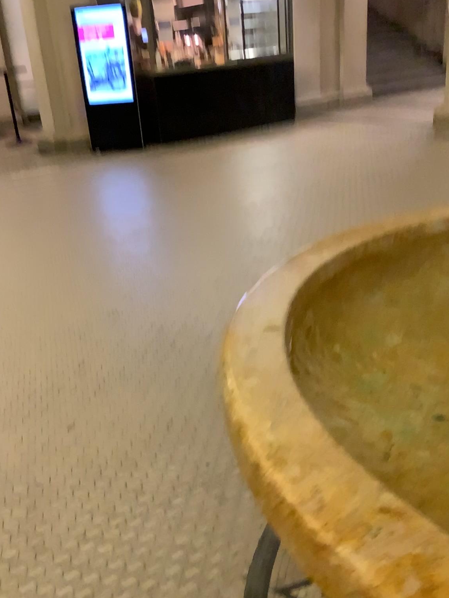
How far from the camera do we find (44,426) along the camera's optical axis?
2.43 m

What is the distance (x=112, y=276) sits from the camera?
386 centimetres

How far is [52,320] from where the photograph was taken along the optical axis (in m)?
3.38

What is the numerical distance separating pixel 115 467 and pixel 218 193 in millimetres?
3201

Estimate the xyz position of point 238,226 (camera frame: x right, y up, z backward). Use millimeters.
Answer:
(102, 513, -4409)

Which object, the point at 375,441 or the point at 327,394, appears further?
the point at 327,394

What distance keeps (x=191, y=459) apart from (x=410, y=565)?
1.54 meters

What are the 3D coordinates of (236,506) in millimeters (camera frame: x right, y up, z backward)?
(37, -656, -1970)

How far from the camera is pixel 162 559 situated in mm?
1775

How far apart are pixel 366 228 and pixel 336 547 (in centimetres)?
122

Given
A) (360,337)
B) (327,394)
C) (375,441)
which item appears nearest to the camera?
(375,441)

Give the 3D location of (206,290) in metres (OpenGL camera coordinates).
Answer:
(-0.10, 0.05, -3.55)

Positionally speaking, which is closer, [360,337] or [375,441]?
[375,441]

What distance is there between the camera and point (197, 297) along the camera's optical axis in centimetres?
349

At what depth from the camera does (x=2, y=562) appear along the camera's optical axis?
1.79 m

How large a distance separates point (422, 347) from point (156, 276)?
255 centimetres

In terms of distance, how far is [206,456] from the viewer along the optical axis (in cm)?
220

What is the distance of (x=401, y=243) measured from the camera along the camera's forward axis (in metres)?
1.89

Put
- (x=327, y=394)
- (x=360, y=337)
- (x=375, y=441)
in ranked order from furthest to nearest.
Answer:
(x=360, y=337) > (x=327, y=394) > (x=375, y=441)

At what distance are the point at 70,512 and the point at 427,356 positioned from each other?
1.24m

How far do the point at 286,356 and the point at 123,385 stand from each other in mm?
1454

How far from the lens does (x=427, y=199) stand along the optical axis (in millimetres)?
4539
